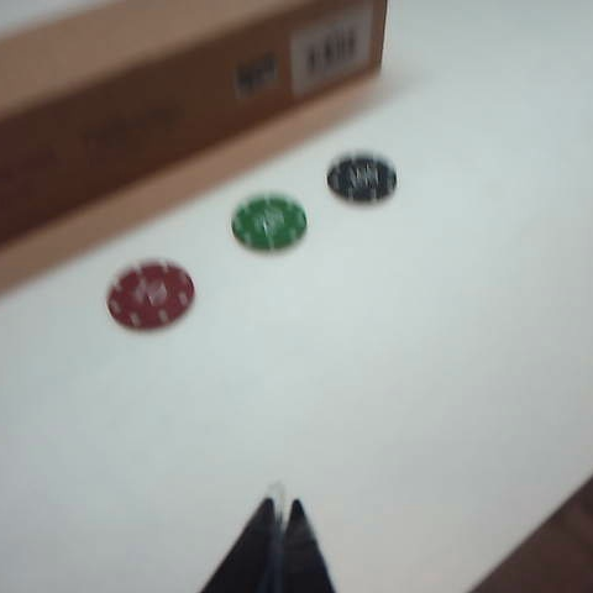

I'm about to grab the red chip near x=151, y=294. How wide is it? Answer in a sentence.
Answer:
The red chip near x=151, y=294 has a width of 4 cm.
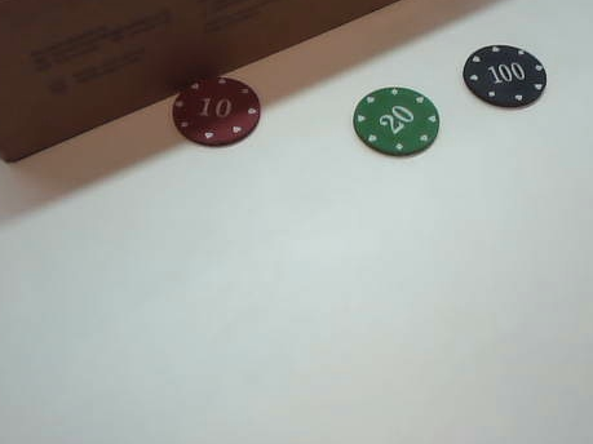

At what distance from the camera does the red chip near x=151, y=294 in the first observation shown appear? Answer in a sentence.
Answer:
Seen from the camera, the red chip near x=151, y=294 in the first observation shown lies at a depth of 26 cm.
